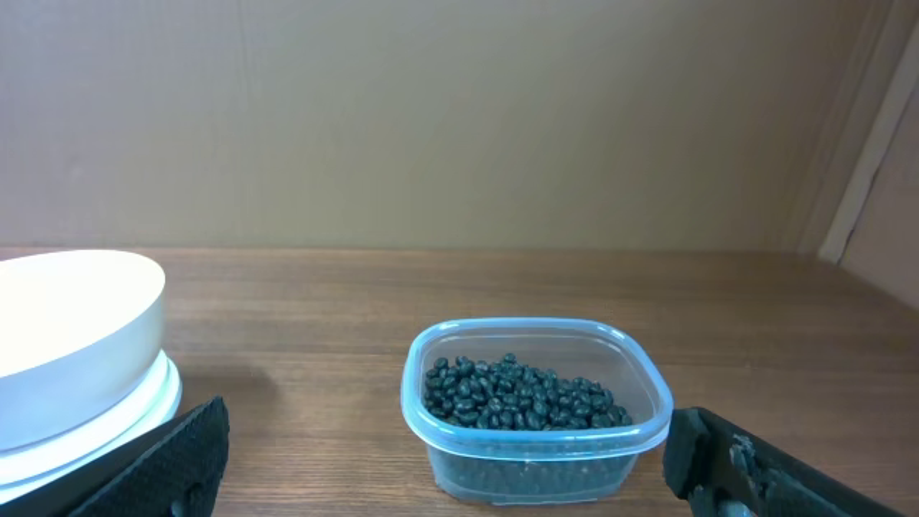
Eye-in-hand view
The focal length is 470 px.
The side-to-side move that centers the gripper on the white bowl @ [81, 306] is 0.296 metres to the left.
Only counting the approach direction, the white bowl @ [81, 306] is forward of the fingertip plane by 0.240 metres.
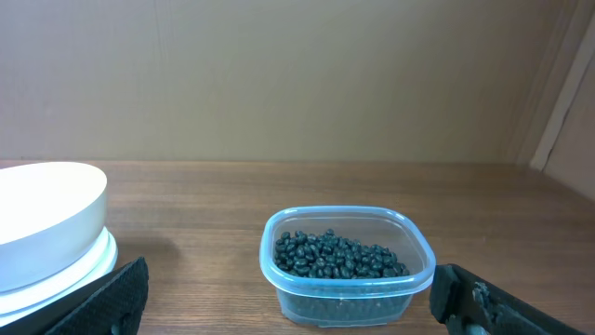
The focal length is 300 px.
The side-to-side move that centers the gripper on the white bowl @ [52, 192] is 0.296 metres to the left.
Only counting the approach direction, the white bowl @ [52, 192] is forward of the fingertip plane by 0.244 metres.
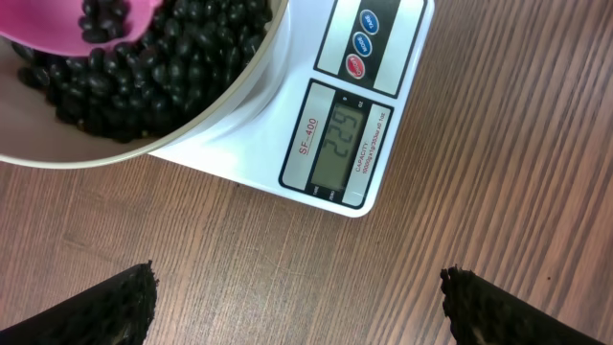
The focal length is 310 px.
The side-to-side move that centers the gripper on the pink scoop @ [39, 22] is 0.132 metres to the left.
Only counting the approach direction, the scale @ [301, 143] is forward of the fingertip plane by 0.106 metres.
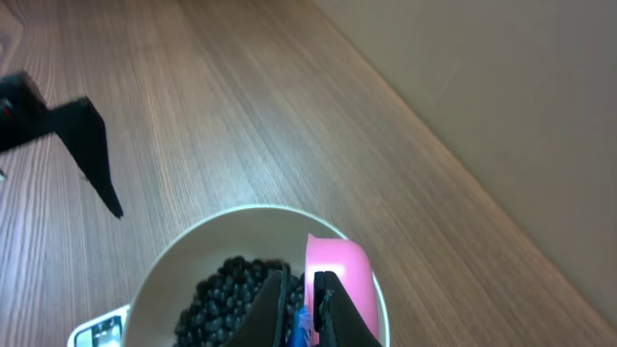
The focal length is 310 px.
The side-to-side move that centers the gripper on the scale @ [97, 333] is 0.176 metres to the left.
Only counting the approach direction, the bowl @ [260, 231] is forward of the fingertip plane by 0.148 metres.
